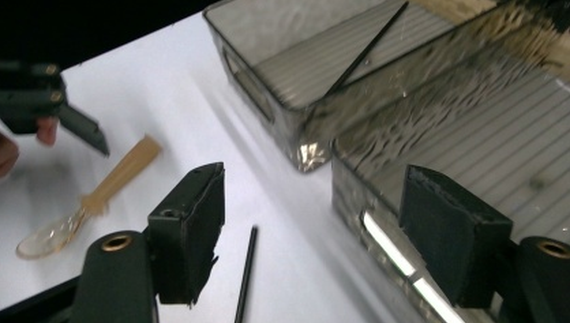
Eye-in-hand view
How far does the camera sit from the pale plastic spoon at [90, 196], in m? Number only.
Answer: 0.243
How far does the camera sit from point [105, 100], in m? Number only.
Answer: 0.328
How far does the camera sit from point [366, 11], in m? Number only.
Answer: 0.350
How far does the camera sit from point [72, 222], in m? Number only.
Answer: 0.240
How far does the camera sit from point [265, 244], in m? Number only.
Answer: 0.215
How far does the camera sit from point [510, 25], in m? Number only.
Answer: 0.241
